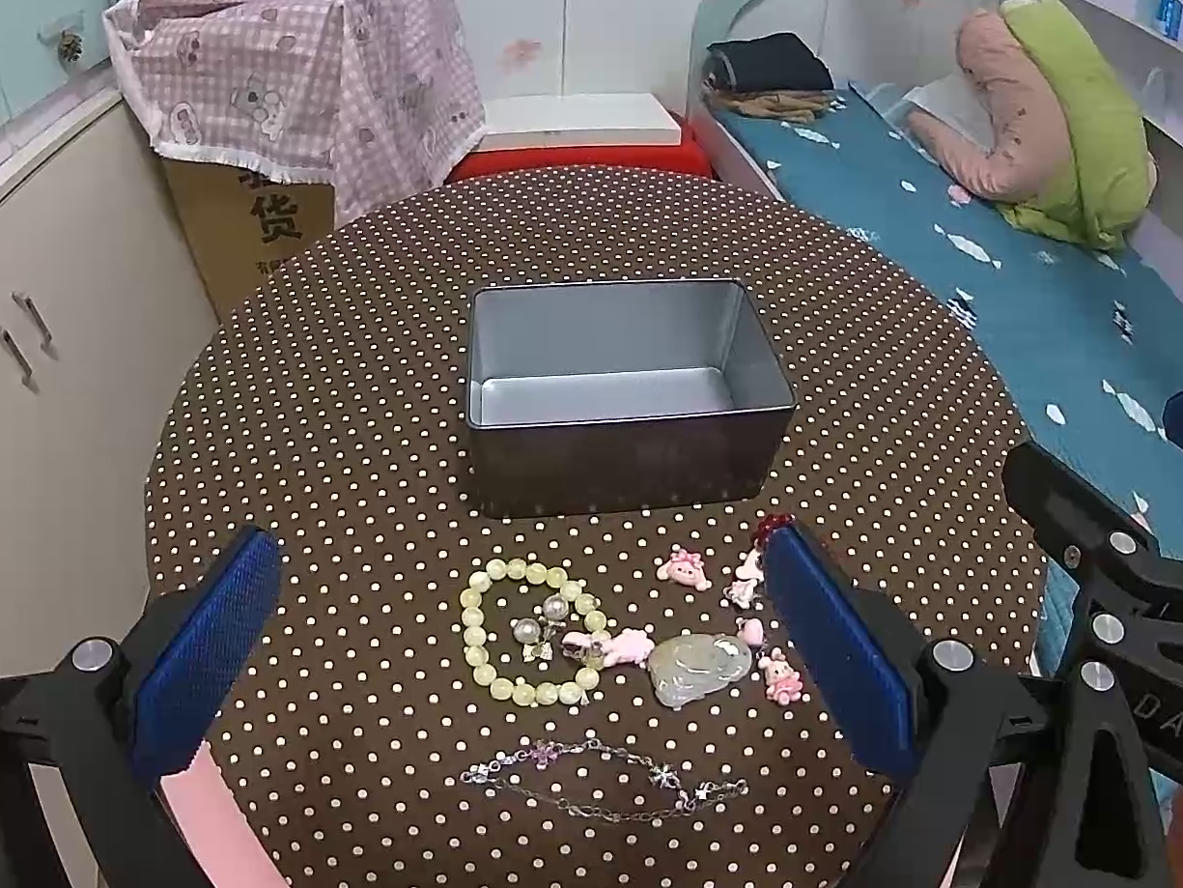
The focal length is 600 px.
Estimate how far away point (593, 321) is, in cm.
32.4
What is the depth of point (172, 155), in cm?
88.9
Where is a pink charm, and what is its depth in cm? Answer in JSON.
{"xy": [684, 567], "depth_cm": 25.7}
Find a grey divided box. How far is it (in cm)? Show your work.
Location: (609, 397)
Edge pixels: (624, 282), (634, 509)
Apparent span = sqrt((634 - 624)^2 + (509 - 282)^2) = 227 px
Physical span ≈ 11.7 cm
Distance from the camera = focal length * physical span / apparent span = 600 * 11.7 / 227 = 30.9 cm
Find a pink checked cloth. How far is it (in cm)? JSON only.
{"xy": [335, 70], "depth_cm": 84.7}
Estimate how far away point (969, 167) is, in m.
1.142
